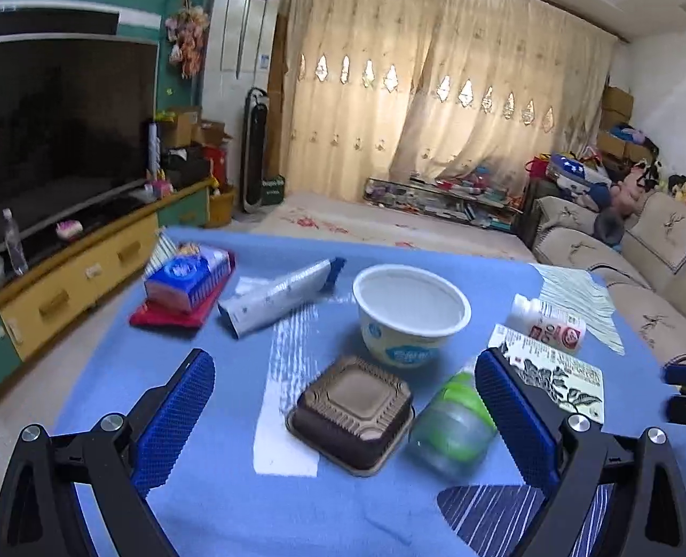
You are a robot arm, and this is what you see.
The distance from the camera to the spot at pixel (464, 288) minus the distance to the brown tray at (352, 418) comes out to 19 cm.
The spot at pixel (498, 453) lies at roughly 19 cm from the camera.
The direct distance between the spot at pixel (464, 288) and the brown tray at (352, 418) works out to 24 cm.
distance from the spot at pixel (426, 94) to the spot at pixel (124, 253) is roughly 251 cm
